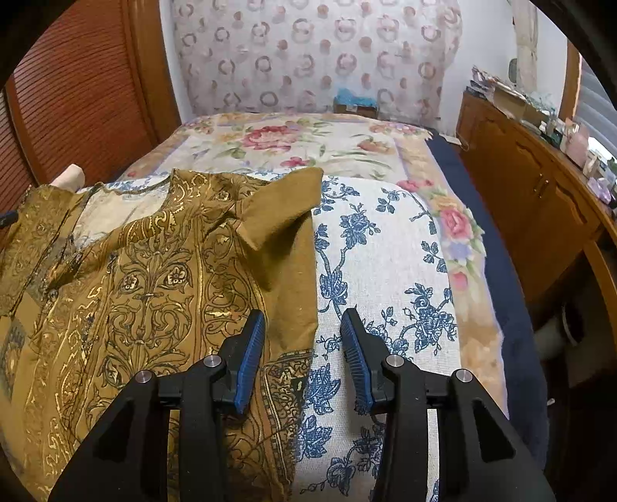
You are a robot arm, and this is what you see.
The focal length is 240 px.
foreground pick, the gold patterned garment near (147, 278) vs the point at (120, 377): point at (120, 377)
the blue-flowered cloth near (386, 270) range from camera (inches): 5.6
